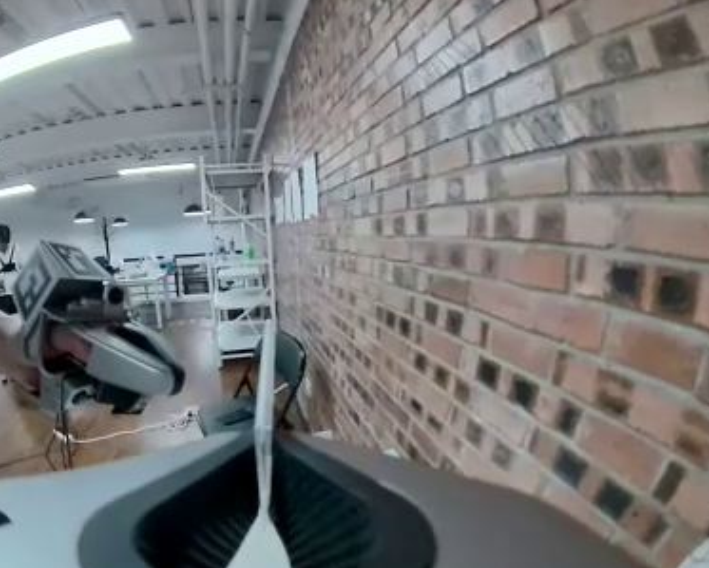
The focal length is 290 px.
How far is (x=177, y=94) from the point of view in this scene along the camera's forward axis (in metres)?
2.503

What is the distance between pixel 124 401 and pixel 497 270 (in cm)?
53.4

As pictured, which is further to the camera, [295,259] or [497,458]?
[295,259]

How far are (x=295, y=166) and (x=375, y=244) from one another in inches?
40.45

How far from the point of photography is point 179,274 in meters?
3.995

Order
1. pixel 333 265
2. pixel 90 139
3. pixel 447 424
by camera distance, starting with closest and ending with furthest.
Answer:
pixel 447 424
pixel 333 265
pixel 90 139

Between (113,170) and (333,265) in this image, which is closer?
(333,265)

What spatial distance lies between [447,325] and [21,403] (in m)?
3.093

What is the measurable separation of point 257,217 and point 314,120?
1435 millimetres

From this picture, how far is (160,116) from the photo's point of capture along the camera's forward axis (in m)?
2.701

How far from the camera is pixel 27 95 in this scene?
135.9 cm

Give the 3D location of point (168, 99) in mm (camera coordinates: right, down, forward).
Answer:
(-2057, -2260, 2555)

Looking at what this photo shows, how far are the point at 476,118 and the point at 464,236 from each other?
20.2 centimetres

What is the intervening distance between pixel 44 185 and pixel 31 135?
114.4cm

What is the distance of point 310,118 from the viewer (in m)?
1.251

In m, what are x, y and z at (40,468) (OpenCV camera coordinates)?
(-1.734, 1.150, 0.840)

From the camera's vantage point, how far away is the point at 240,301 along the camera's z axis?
2786mm

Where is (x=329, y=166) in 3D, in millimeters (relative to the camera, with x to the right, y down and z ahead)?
(-82, -468, 1102)

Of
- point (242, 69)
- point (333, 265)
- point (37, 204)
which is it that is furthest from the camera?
point (37, 204)

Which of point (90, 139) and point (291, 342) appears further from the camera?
point (90, 139)

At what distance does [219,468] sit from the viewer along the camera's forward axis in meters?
0.072

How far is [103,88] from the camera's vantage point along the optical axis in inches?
73.99

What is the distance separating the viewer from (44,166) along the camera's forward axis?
2.568 m
